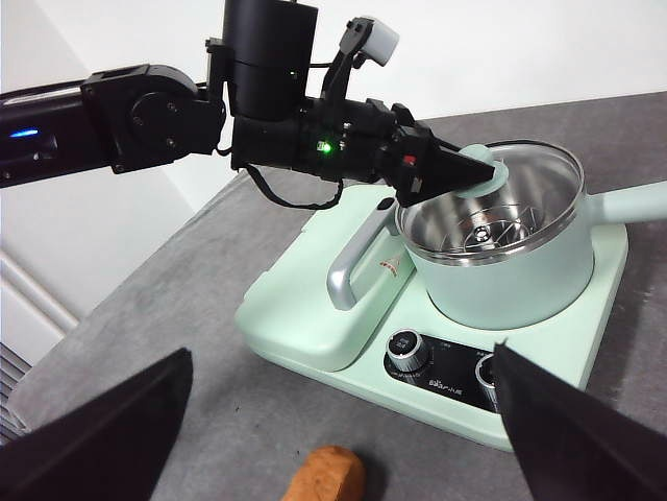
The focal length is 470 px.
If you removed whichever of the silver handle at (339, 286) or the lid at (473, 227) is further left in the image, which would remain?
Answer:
The lid.
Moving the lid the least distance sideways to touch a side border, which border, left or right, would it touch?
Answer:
Right.
